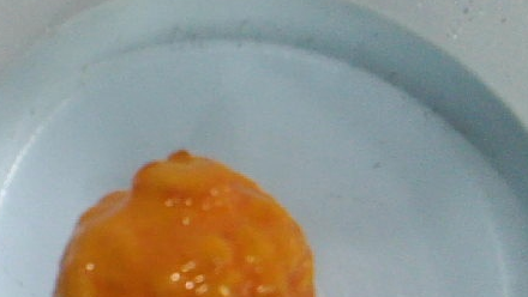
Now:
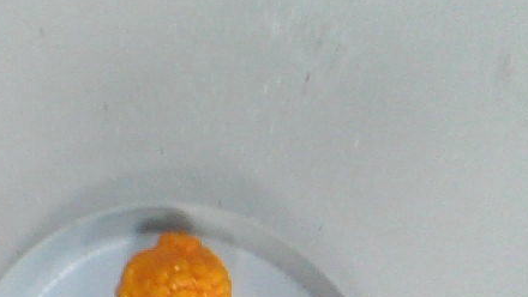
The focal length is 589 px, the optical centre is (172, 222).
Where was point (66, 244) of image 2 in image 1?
[50, 56]
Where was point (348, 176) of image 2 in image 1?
out of view
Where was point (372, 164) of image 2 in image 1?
out of view
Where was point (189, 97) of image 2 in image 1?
out of view
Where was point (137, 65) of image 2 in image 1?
out of view
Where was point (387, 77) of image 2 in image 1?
out of view
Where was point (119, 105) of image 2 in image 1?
out of view
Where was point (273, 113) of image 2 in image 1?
out of view
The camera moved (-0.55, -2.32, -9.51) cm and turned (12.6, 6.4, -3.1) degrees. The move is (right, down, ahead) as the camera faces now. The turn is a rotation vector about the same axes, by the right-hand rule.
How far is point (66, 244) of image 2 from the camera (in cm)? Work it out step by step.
In image 1: (50, 56)
Lens distortion: small
With the camera's turn undone = (50, 56) rotated by (-12.6, -6.4, 3.1) degrees = (-9, 179)
Shift in x = -9 - 66 = -75 px
Pixels from centre = -9 - 172 = -181 px
Depth = (focal length × move right - pixels from centre × move ahead) / shift = (589 × (-0.55) - (-181) × (-9.51)) / (-75) = (-323.95 - 1721.31) / (-75) = -2045.26 / (-75) = 27.3 cm
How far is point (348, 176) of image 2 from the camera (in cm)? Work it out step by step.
In image 1: out of view, so can't triangulate
Depth by eye ≈ 25.5 cm
